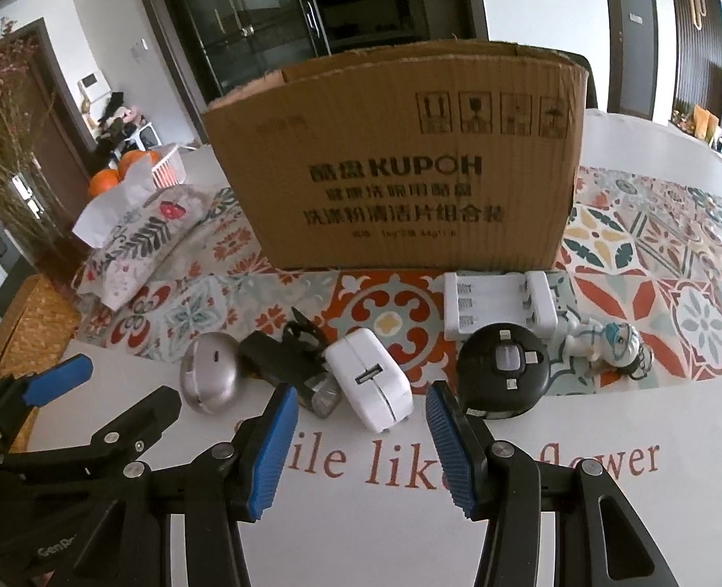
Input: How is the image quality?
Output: The scene is well lit, though the image is a little soft and grainy.
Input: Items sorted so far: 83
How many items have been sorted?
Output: 83 items have been sorted so far.
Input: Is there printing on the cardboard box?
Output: Yes, the box has printed text and symbols on it.
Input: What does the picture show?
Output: A robot gripper with blue finger pads faces a table holding a cardboard box, several small objects and a colorful patterned runner.
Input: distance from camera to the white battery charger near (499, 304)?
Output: Approx. 197 millimetres.
